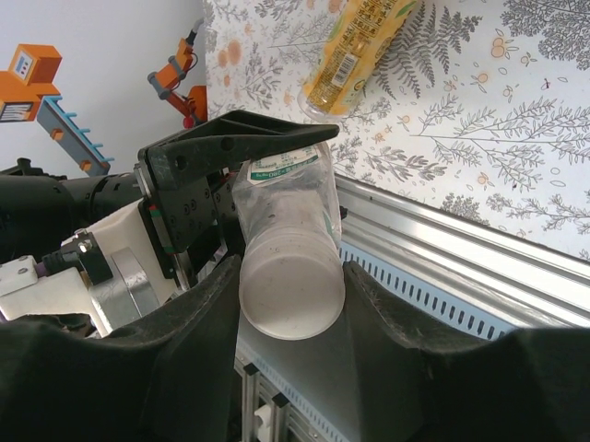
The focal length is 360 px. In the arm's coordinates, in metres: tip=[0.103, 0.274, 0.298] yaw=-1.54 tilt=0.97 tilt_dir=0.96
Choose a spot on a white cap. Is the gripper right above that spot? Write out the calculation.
White cap: at (291, 276)
Going straight down, the gripper lands at: (539, 171)
Gap right in the picture ≈ 0.016 m, after correcting for the viewing angle (in raw pixels, the point is left of the landing spot)
Gap up in the picture ≈ 0.007 m, after correcting for the viewing angle (in raw pixels, the point is below the landing spot)
Picture right, in the arm's axes = (cos(yaw), sin(yaw)) = (cos(-1.54), sin(-1.54)) = (0.031, -1.000)
Picture up, in the arm's axes = (-sin(yaw), cos(yaw)) = (1.000, 0.031)
Move = gap right × picture right + gap up × picture up = 0.016 × (0.031, -1.000) + 0.007 × (1.000, 0.031) = (0.007, -0.016) m
Target = tip + move = (0.103, 0.274) + (0.007, -0.016) = (0.110, 0.258) m
Distance to move = √(0.007² + (-0.016)²) = 0.017 m
Lined up (within 0.02 m)? 0.017 < 0.02, so yes
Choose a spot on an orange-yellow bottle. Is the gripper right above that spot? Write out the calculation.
Orange-yellow bottle: at (367, 25)
Going straight down, the gripper lands at: (539, 171)
Gap right in the picture ≈ -0.156 m
Gap up in the picture ≈ 0.127 m
Picture right, in the arm's axes = (cos(yaw), sin(yaw)) = (cos(-1.54), sin(-1.54)) = (0.031, -1.000)
Picture up, in the arm's axes = (-sin(yaw), cos(yaw)) = (1.000, 0.031)
Move = gap right × picture right + gap up × picture up = -0.156 × (0.031, -1.000) + 0.127 × (1.000, 0.031) = (0.122, 0.160) m
Target = tip + move = (0.103, 0.274) + (0.122, 0.160) = (0.225, 0.434) m
Distance to move = √(0.122² + 0.160²) = 0.201 m
Lined up (within 0.02 m)? 0.201 ≥ 0.02, so no
